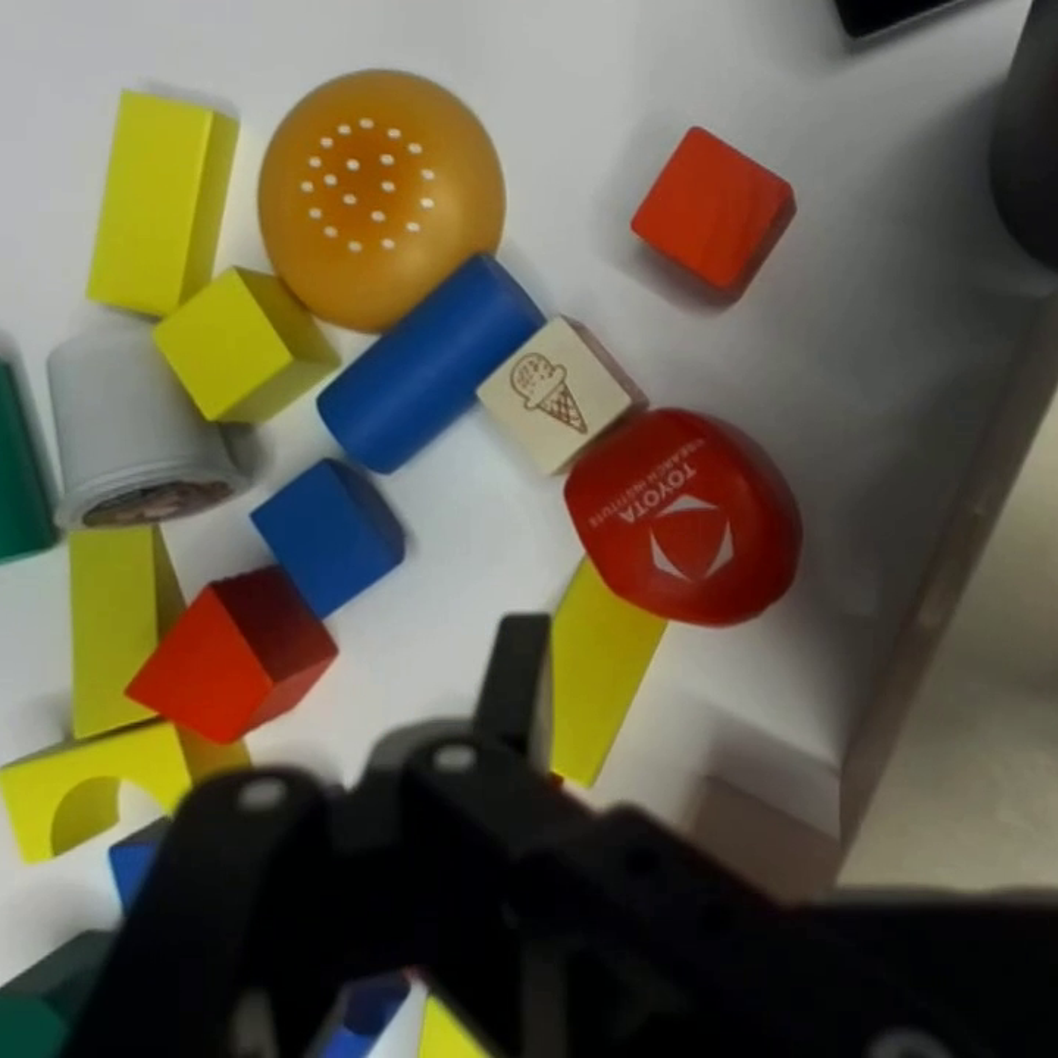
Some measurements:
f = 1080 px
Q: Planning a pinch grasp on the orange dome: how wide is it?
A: 6.8 centimeters
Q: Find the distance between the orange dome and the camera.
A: 27.9 centimeters
